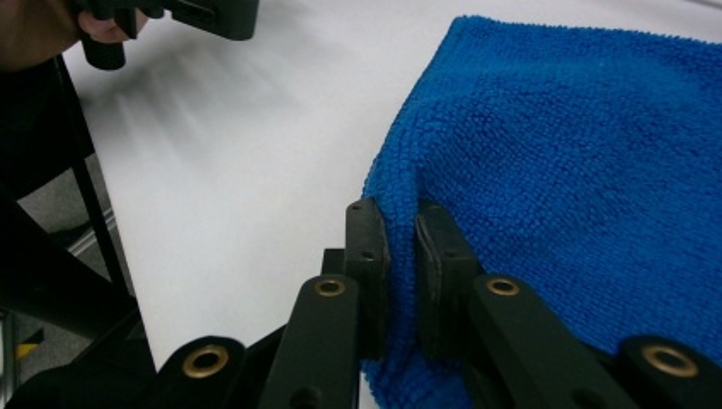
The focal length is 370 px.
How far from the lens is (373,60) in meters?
0.21

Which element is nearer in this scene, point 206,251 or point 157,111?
point 206,251

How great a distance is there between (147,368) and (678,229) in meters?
0.26

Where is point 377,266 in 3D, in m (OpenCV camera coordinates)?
(0.003, 0.012, 0.072)

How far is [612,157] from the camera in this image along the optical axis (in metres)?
0.11

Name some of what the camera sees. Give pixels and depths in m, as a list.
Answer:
- blue cloth [545, 171]: 0.112 m

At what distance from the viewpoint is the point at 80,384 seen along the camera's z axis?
0.712 ft

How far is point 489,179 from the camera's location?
0.12 metres

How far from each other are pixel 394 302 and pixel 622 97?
0.313ft

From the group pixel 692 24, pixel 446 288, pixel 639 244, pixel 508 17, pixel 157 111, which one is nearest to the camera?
pixel 446 288

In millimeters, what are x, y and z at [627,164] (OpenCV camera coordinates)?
(79, -12, 108)

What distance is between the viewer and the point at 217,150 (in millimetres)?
211

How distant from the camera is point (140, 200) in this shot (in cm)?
20.9

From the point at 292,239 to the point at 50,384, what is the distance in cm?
19.3

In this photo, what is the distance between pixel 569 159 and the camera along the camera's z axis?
4.38 inches

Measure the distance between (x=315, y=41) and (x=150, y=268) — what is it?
0.16 m

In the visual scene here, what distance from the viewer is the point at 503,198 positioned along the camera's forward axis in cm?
11.2

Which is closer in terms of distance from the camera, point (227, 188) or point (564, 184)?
point (564, 184)
